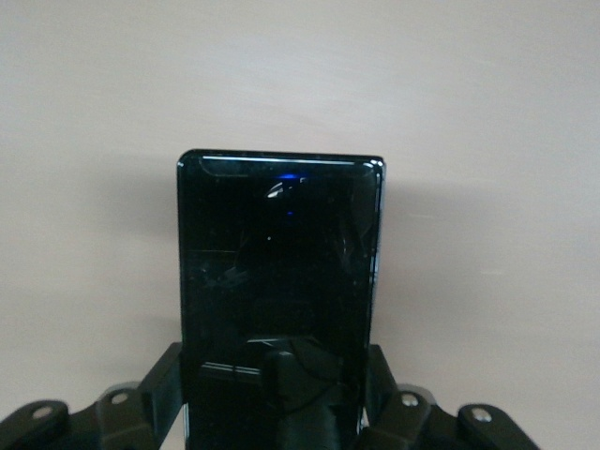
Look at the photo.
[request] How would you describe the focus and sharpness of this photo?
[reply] Slightly soft and grainy
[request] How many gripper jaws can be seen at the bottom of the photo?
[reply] Two
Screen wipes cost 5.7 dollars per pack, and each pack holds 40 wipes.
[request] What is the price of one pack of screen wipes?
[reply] 5.7 dollars
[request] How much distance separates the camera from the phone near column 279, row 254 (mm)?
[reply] 128
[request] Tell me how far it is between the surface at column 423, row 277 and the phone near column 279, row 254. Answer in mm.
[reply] 89
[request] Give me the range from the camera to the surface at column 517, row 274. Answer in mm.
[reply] 182
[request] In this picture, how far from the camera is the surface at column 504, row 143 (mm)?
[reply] 170
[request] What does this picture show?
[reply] A glossy black phone-like object stands between two dark gripper jaws in front of a plain, pale surface.
